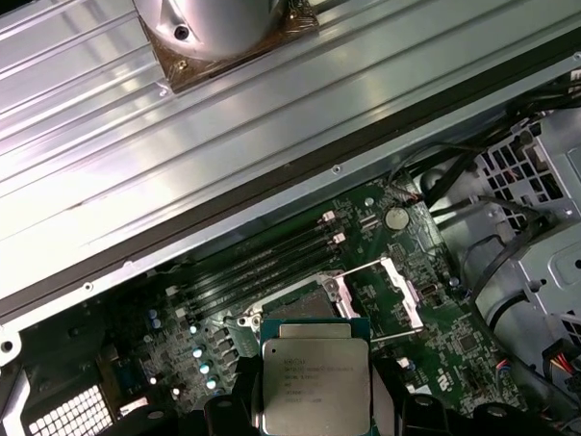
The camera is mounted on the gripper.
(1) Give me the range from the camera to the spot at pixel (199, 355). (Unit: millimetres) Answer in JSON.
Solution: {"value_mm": 322}
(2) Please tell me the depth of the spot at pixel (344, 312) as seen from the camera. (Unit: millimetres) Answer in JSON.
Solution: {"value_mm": 320}
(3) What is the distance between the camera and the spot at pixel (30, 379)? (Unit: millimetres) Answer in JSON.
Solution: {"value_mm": 206}
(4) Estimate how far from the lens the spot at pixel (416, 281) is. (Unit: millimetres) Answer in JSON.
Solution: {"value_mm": 330}
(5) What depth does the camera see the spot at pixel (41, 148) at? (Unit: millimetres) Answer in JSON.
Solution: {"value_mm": 377}
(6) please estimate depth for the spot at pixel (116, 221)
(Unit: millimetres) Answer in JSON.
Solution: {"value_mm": 367}
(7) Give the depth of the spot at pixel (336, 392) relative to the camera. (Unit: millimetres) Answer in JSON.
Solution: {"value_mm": 146}
